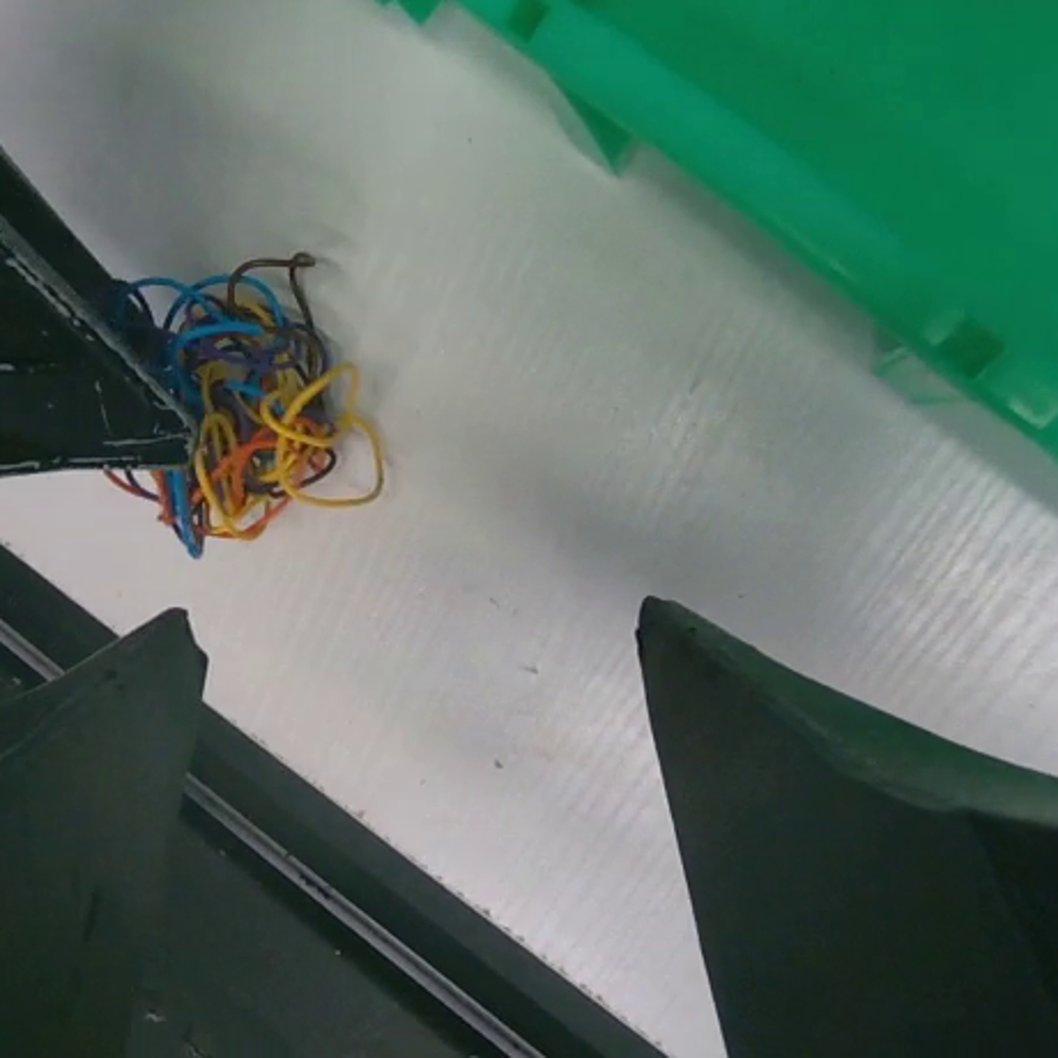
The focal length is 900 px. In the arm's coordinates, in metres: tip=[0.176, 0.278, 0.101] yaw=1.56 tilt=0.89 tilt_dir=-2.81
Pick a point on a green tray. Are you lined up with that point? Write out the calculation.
Green tray: pixel (939, 125)
Spot straight below the gripper: (558, 566)
Gap right in the picture ≈ 0.085 m
Gap up in the picture ≈ 0.101 m
Picture right, in the arm's axes = (cos(yaw), sin(yaw)) = (cos(1.56), sin(1.56)) = (0.011, 1.000)
Picture up, in the arm's axes = (-sin(yaw), cos(yaw)) = (-1.000, 0.011)
Move = gap right × picture right + gap up × picture up = 0.085 × (0.011, 1.000) + 0.101 × (-1.000, 0.011) = (-0.100, 0.086) m
Target = tip + move = (0.176, 0.278) + (-0.100, 0.086) = (0.076, 0.364) m
Distance to move = √((-0.100)² + 0.086²) = 0.132 m
Lined up (within 0.02 m)? 0.132 ≥ 0.02, so no
